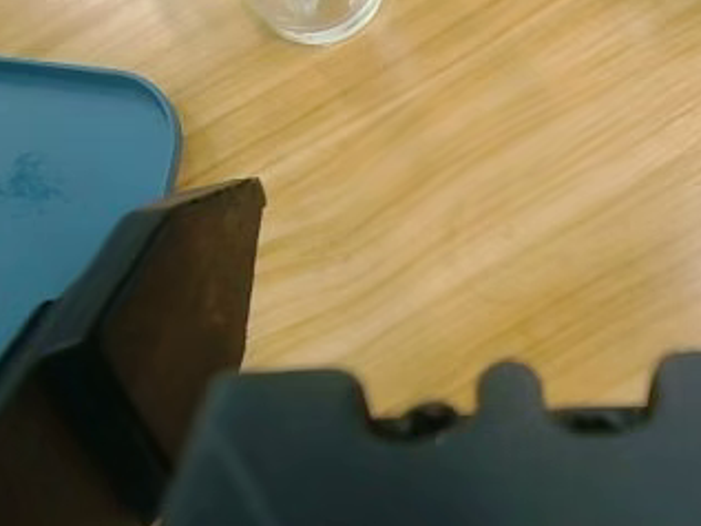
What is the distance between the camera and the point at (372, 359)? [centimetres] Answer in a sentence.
The depth is 29.9 centimetres.
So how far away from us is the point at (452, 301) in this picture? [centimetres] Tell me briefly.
Roughly 29.2 centimetres.
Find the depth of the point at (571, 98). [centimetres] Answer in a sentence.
Its depth is about 28.7 centimetres.
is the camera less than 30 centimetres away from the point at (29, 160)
no
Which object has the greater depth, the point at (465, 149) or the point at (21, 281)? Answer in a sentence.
The point at (21, 281) is farther.
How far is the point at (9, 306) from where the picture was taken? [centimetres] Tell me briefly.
Around 34.7 centimetres.
